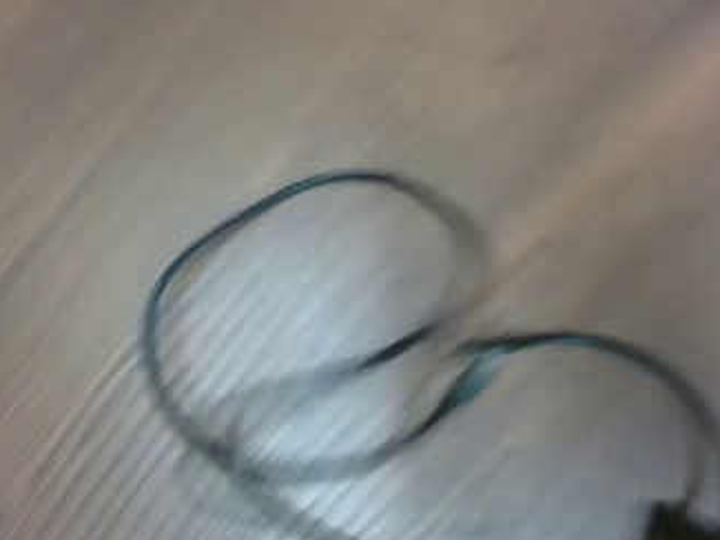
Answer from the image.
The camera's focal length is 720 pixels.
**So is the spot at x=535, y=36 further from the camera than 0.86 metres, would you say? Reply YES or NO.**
NO

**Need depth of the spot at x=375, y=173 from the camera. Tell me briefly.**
About 0.386 metres.

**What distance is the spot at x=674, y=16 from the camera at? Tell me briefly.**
0.380 metres from the camera.

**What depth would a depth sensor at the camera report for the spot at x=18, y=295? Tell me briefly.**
Depth: 0.396 metres.

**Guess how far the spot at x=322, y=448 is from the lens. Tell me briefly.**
The camera is 0.378 metres from the spot at x=322, y=448.

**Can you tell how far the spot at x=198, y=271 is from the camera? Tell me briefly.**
It's 0.390 metres away.

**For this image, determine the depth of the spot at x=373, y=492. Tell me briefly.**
The camera is 0.375 metres from the spot at x=373, y=492.

